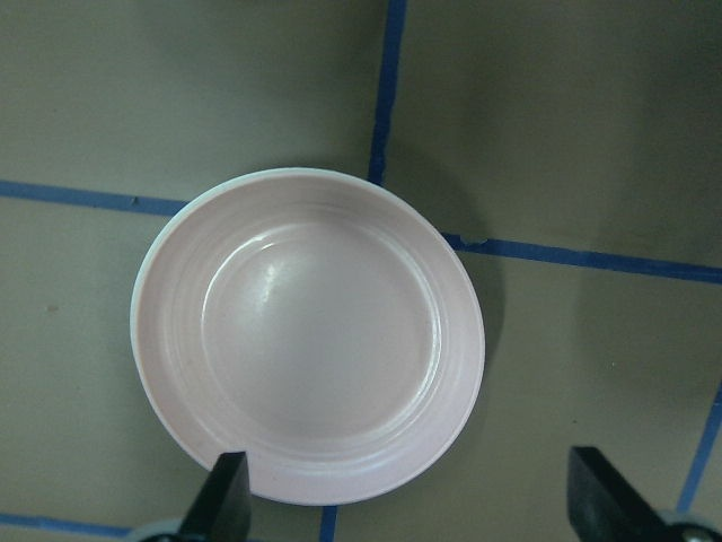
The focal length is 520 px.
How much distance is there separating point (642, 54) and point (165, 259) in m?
0.310

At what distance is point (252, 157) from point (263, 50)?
62 mm

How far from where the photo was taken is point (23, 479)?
1.255ft

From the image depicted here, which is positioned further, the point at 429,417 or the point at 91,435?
the point at 91,435

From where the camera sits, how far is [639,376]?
0.372 meters

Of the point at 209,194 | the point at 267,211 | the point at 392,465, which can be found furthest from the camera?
the point at 392,465

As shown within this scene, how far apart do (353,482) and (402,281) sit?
0.135m

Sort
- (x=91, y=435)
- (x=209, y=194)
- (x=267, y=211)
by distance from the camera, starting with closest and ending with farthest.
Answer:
(x=209, y=194) → (x=267, y=211) → (x=91, y=435)

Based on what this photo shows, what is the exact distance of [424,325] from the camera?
13.56 inches

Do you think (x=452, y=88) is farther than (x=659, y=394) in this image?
No

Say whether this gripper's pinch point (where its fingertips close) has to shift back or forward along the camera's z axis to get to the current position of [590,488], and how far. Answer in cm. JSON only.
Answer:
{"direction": "back", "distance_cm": 3.0}

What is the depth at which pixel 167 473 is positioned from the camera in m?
0.385

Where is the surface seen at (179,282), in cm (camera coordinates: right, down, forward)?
(-11.6, 0.6, 32.9)

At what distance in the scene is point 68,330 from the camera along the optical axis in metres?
0.351

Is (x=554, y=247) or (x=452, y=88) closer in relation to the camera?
(x=452, y=88)

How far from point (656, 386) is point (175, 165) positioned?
0.361 metres

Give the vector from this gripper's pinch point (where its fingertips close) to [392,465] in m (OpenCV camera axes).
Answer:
(0.006, 0.068, 0.180)

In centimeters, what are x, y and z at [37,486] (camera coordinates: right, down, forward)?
(-24.1, 15.7, 38.4)

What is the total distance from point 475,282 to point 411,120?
0.113 m

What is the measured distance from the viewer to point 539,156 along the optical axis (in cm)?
32.6

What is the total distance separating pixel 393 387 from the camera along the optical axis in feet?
1.172

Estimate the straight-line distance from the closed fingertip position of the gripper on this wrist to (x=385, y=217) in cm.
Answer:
17.9

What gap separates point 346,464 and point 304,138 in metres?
0.214

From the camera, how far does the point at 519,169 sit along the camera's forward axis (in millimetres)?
328

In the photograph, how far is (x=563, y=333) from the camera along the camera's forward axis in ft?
1.185

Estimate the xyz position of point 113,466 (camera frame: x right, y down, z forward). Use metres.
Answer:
(-0.183, 0.142, 0.382)

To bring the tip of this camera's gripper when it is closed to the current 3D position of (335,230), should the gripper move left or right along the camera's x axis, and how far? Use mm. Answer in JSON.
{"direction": "left", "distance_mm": 30}
